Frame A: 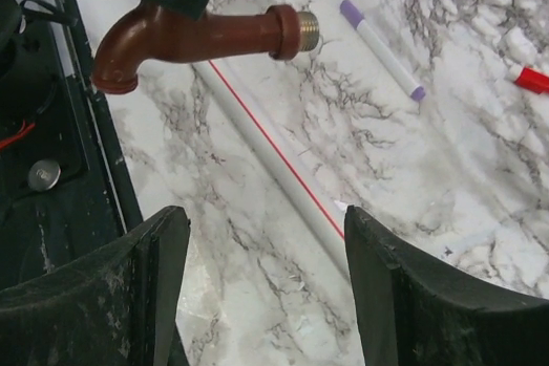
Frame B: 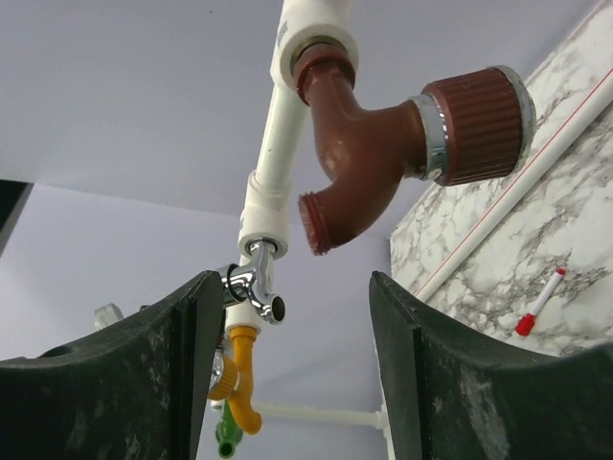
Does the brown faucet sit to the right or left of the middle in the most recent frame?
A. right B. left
A.
